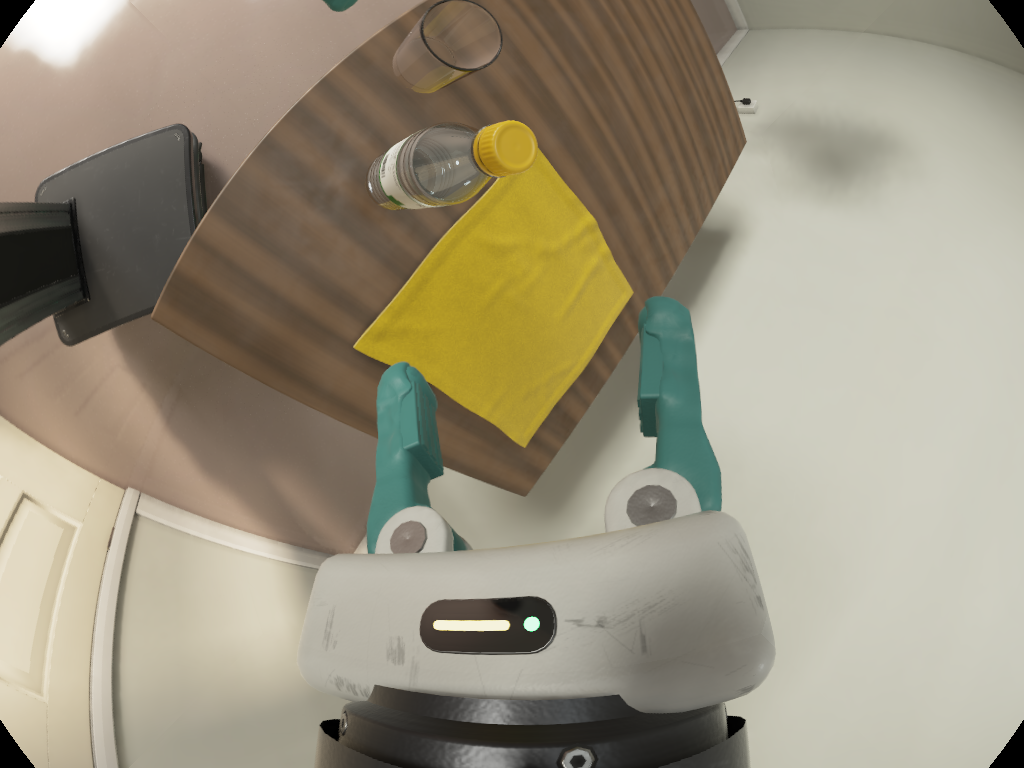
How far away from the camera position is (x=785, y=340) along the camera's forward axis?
29.96 inches

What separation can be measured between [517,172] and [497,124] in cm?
2.9

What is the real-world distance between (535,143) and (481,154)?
0.031 m

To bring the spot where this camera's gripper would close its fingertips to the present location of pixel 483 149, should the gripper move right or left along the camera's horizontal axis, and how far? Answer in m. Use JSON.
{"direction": "left", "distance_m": 0.021}

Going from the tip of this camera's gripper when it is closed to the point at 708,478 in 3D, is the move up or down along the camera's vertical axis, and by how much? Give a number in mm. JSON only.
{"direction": "down", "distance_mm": 28}

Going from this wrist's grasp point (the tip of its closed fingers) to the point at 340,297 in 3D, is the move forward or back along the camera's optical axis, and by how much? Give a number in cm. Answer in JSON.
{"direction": "forward", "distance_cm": 22.1}

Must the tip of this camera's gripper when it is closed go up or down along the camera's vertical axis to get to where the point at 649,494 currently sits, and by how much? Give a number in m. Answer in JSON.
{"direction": "down", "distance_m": 0.030}

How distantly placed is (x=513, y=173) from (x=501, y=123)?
0.029m

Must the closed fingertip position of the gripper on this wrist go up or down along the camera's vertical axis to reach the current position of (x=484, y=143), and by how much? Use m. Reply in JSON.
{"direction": "up", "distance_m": 0.115}

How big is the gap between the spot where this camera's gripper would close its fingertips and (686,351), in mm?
52

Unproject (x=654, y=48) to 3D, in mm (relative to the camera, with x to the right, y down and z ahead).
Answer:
(248, -583, 418)

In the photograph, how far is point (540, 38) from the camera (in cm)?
32.5

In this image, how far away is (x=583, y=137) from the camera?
1.400 feet

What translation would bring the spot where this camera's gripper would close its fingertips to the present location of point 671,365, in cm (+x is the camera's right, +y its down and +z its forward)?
(3.5, 0.5, -3.5)

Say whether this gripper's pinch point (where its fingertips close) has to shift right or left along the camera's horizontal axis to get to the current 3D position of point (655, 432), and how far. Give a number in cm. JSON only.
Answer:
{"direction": "right", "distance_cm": 3.1}

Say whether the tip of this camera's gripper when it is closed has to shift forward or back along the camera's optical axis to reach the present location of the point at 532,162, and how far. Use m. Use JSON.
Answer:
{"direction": "forward", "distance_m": 0.054}

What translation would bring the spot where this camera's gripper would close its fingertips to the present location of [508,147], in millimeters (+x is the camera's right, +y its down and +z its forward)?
(-8, -113, 42)

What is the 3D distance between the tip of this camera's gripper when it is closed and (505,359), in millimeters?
376

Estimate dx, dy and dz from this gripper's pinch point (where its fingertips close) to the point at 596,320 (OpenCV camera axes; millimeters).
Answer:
(130, -92, 453)

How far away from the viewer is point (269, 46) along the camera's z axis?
1.795ft
